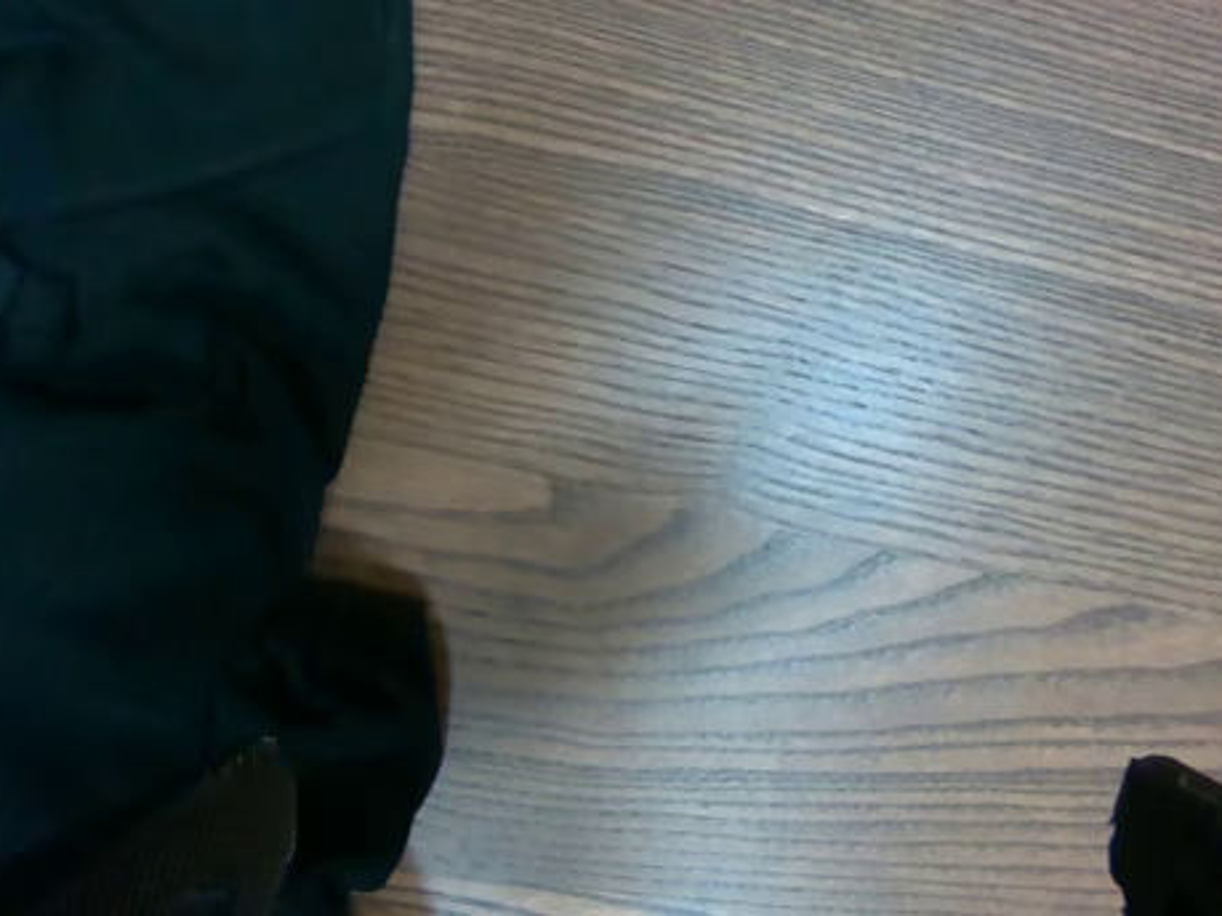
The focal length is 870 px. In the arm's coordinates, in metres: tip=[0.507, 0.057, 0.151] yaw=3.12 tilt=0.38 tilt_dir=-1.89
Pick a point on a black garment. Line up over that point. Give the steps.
Black garment: at (129, 155)
Where the gripper would land: (642, 547)
Gap right in the picture ≈ -0.125 m
Gap up in the picture ≈ 0.100 m
Picture right, in the arm's axes = (cos(yaw), sin(yaw)) = (cos(3.12), sin(3.12)) = (-1.000, 0.022)
Picture up, in the arm's axes = (-sin(yaw), cos(yaw)) = (-0.022, -1.000)
Move = gap right × picture right + gap up × picture up = -0.125 × (-1.000, 0.022) + 0.100 × (-0.022, -1.000) = (0.123, -0.103) m
Target = tip + move = (0.507, 0.057) + (0.123, -0.103) = (0.630, -0.046) m
Distance to move = √(0.123² + (-0.103)²) = 0.160 m
Already lined up (within 0.02 m)? 0.160 ≥ 0.02, so no
